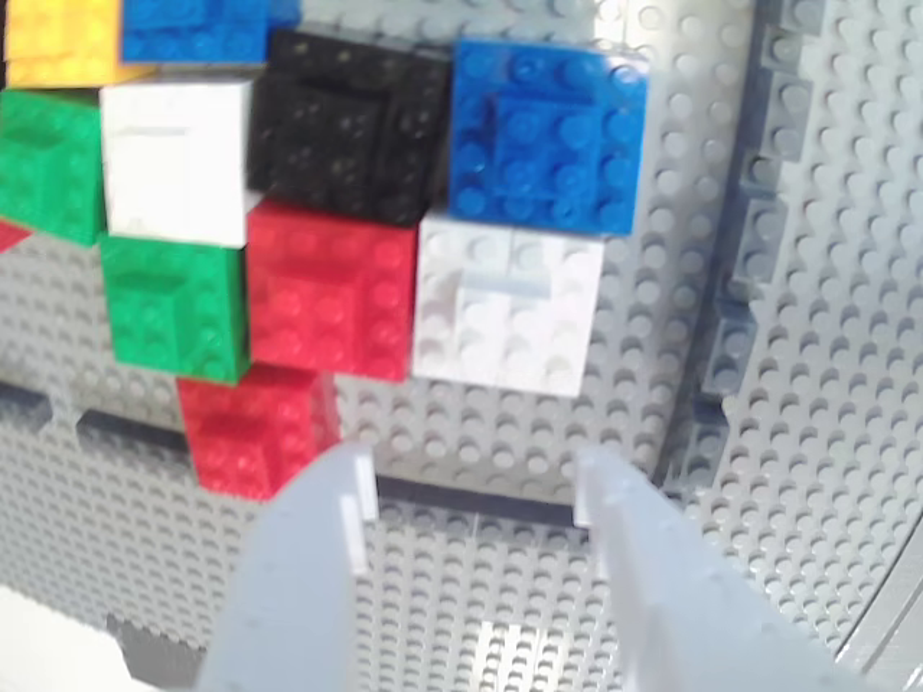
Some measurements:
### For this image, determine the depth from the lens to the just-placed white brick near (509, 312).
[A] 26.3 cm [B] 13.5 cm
[B] 13.5 cm

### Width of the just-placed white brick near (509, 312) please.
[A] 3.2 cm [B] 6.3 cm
[A] 3.2 cm

